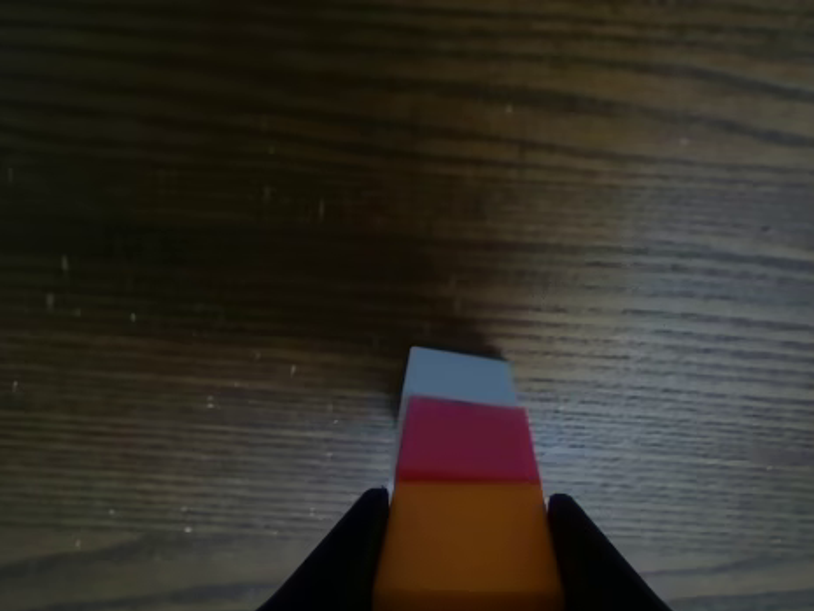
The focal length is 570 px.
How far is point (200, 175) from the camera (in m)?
0.133
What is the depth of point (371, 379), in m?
0.149
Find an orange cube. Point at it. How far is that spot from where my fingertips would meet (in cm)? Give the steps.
Where the fingertips would meet: pixel (461, 526), depth ≈ 9.6 cm
Orange cube: pixel (466, 576), depth ≈ 7.8 cm
Ahead = object depth − fingertip depth = 7.8 − 9.6 = -1.8 cm
Right of the fingertips ≈ 0.1 cm
Down from the fingertips ≈ 0.0 cm
Distance = √(ahead² + right² + down²) = √((-1.8)² + 0.1² + 0.0²) = 1.8 cm
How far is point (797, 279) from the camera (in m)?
0.144
